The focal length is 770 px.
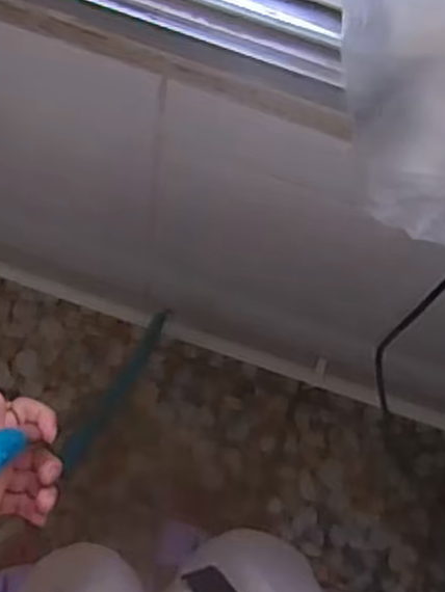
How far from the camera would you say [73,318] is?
1536mm

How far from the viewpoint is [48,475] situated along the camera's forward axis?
21.81 inches

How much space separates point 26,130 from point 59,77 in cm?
12.1

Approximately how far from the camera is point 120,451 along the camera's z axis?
60.27 inches

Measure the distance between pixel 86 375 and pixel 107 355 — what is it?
2.27 inches

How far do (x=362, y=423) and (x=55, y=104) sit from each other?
86.5 centimetres

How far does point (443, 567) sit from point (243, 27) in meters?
1.332

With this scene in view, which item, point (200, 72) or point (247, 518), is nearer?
point (200, 72)

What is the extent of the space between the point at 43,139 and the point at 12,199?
13.3cm

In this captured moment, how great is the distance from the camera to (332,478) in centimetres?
154.6

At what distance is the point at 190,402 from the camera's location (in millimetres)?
1520

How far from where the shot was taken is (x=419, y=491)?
1.550m

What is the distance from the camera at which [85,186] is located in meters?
1.479

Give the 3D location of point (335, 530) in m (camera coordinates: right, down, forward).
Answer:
(0.217, 0.457, 1.533)

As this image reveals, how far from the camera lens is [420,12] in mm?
357

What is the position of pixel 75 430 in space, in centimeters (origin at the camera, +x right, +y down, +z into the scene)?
(-29.5, 27.0, 151.7)

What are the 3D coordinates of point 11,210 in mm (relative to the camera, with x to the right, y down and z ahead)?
(-417, -170, 1486)

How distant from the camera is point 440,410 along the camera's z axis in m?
1.344

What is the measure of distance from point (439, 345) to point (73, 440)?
0.716 meters

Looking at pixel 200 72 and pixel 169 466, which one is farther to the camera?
pixel 169 466
